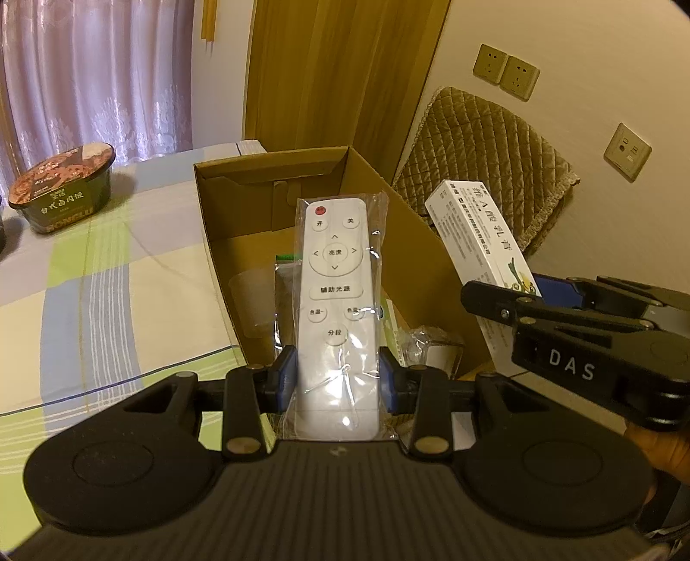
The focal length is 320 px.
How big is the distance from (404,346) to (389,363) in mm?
167

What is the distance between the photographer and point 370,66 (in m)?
0.651

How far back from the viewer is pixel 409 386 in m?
0.101

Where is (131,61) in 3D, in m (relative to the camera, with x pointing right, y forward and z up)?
(-0.840, 0.886, 0.868)

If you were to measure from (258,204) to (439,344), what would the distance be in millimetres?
288

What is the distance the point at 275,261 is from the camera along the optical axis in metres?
0.408

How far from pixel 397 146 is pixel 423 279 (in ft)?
2.282

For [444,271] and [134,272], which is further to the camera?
[134,272]

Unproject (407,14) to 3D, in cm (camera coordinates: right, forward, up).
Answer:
(16.5, 56.9, 62.4)

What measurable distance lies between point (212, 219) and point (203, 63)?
0.810 metres

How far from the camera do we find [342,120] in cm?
74.0

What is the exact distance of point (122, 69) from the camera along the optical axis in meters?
0.888

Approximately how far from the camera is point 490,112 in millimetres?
599

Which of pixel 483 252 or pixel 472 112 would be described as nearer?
pixel 483 252

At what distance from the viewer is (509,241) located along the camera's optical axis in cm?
18.3

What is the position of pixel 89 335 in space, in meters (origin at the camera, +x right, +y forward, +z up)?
(-0.297, 0.296, -0.072)

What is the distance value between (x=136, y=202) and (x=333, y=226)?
0.442 meters

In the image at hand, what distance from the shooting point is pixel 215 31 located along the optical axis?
0.649m

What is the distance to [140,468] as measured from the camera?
0.150 ft

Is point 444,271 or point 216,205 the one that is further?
point 216,205

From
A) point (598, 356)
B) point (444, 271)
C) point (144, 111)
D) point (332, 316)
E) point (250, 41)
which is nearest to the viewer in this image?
point (598, 356)

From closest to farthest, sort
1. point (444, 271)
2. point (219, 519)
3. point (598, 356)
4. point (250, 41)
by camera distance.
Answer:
point (219, 519), point (598, 356), point (444, 271), point (250, 41)

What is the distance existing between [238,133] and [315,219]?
0.600m
